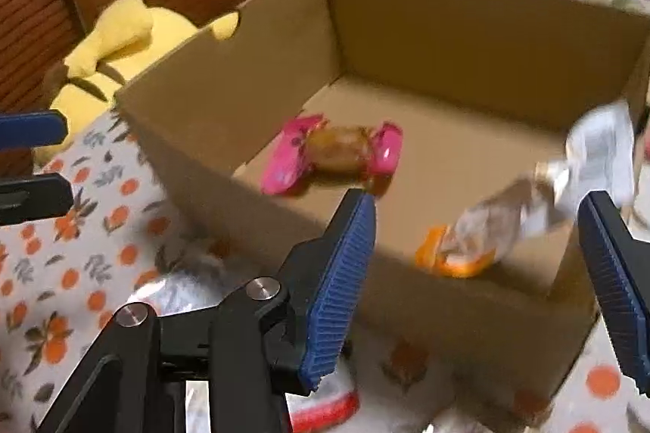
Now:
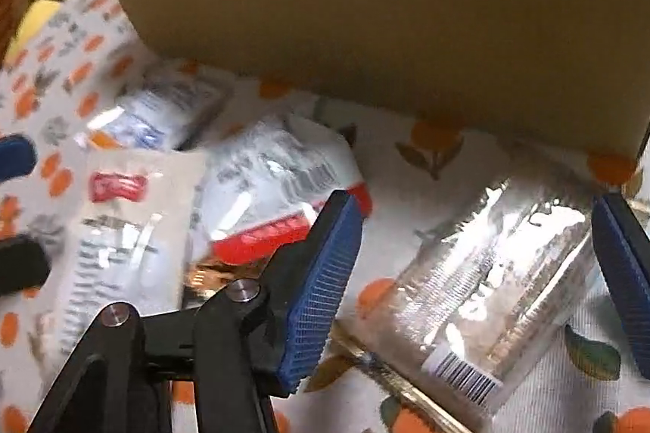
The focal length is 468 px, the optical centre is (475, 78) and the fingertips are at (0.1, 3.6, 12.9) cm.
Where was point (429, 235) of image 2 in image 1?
[397, 430]
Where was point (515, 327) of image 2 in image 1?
out of view
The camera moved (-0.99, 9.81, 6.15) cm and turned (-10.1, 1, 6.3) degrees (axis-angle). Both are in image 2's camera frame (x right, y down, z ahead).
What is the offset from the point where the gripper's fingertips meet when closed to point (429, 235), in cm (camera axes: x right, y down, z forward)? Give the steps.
Same point in image 1: (397, 430)
Lens distortion: too large to triangulate
Depth by eye ≈ 16.0 cm
Right of the camera ≈ -1.6 cm
Down from the camera ≈ 5.6 cm
Offset = (right, down, depth) - fingertips = (-1.6, 5.6, 16.0) - (0.1, 3.6, 12.9) = (-1.7, 2.0, 3.1) cm
Between the fingers? no
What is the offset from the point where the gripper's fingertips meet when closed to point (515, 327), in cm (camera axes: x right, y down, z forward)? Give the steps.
Same point in image 1: out of view, so can't triangulate
Depth by eye ≈ 11.9 cm
Right of the camera ≈ 1.1 cm
Down from the camera ≈ 7.1 cm
Offset = (right, down, depth) - fingertips = (1.1, 7.1, 11.9) - (0.1, 3.6, 12.9) = (1.0, 3.5, -1.0) cm
Between the fingers? no
